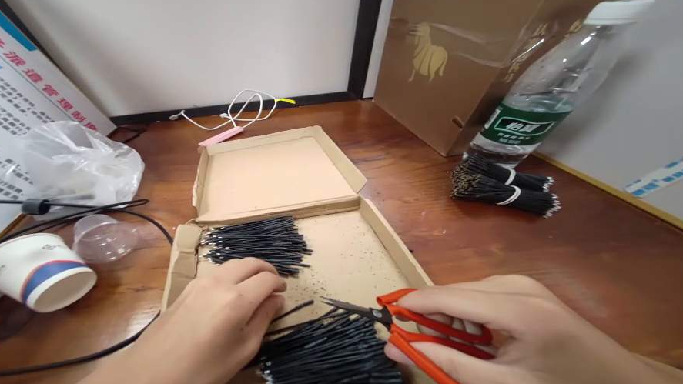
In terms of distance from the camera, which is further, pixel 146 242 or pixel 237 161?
pixel 237 161

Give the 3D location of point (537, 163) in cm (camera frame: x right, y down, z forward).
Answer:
(29.3, -6.2, 50.0)

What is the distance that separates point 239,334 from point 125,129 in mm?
659

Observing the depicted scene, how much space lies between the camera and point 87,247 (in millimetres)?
220

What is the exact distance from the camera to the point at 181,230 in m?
0.244

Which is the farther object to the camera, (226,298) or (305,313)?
(305,313)

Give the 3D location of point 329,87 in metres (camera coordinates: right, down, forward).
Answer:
(-0.030, -0.335, 0.604)

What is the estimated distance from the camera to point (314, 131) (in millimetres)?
438

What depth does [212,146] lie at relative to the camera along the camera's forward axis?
41.4 centimetres

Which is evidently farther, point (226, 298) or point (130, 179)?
point (130, 179)

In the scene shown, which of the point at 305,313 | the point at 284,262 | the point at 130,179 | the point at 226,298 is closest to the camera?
the point at 226,298

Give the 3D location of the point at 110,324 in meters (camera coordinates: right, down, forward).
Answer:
(-0.212, 0.167, 0.187)

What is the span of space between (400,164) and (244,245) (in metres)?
0.289

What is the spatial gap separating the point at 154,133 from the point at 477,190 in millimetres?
611

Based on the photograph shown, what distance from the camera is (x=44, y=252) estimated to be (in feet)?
0.580

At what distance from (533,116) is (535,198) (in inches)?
4.83

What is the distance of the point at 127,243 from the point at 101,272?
0.047m

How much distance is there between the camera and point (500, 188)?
0.346 metres

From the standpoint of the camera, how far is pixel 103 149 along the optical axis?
27.3 cm

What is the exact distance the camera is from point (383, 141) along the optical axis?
48.5 centimetres

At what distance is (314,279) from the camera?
9.88 inches

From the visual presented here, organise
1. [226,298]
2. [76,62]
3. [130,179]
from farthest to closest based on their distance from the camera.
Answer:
[76,62] → [130,179] → [226,298]

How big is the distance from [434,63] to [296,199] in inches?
13.95
